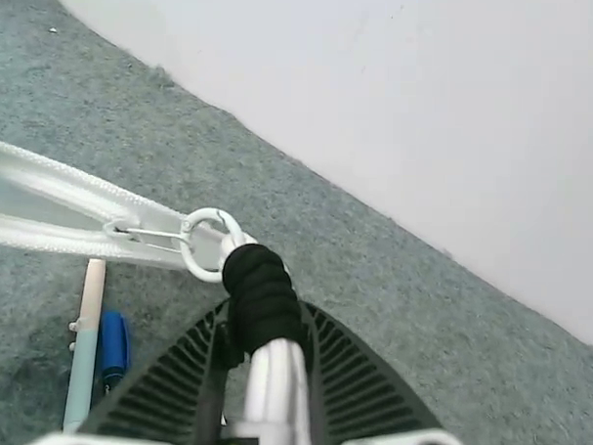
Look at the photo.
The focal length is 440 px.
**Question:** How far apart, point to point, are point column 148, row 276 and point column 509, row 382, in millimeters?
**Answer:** 303 millimeters.

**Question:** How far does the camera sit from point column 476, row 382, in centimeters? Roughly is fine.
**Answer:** 35 centimeters.

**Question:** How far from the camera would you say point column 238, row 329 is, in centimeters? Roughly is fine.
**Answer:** 12 centimeters.

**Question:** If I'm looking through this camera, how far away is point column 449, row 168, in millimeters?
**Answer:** 429 millimeters.

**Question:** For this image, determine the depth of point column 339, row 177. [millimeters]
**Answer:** 493 millimeters.

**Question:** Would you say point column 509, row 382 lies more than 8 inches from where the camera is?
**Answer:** Yes.

